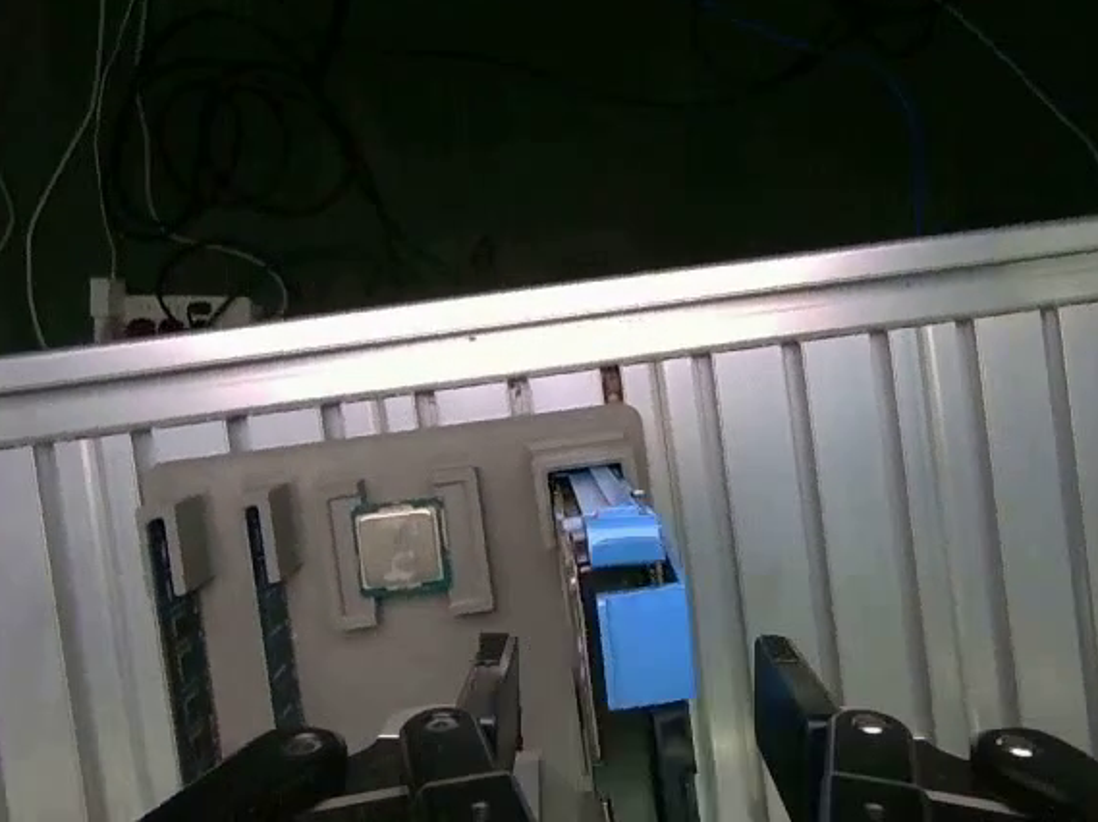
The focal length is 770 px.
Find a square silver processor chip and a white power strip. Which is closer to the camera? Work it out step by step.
Square silver processor chip: at (402, 556), depth: about 30.5 cm
White power strip: at (122, 315), depth: about 111.1 cm
Compare the depths: 30.5 < 111.1
Closer: square silver processor chip
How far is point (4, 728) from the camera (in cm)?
31.5
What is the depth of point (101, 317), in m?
1.097
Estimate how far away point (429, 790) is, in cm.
8.8
